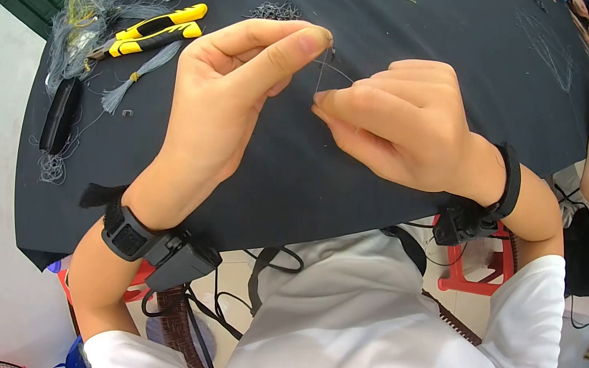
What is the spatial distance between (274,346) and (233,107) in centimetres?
22.1

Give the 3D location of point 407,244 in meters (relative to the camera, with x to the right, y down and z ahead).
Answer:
(0.187, 0.101, 0.369)

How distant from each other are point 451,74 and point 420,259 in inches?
13.82

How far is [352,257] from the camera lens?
329mm

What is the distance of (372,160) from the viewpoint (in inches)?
5.32

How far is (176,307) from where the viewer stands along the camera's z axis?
263mm

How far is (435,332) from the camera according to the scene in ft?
0.589

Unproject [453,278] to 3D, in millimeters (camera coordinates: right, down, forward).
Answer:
(654, 387, 800)

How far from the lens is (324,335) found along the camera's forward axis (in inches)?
8.13

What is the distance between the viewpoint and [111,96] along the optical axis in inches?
8.66

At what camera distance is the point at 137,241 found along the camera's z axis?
13.9 centimetres

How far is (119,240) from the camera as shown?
0.434ft

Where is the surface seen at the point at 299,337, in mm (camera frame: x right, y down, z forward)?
(7, 152, 211)

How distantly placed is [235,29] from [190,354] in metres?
0.343

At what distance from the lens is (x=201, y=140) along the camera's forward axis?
4.49 inches

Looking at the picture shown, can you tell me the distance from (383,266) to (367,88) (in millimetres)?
299

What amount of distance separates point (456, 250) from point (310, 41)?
38.21 inches
